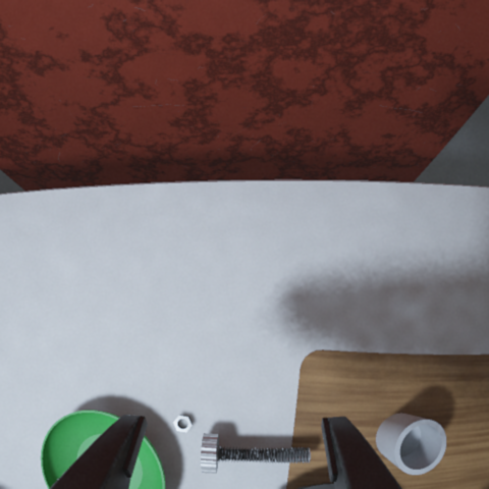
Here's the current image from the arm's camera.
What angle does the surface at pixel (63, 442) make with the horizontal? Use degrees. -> Roughly 35°
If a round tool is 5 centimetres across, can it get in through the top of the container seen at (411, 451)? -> No
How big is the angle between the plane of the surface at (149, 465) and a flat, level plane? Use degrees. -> Roughly 28°
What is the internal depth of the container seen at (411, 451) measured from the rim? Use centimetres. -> Roughly 3 centimetres
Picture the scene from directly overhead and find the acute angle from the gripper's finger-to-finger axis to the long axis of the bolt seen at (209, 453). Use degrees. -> Roughly 3°
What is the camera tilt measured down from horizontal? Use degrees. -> Roughly 73°
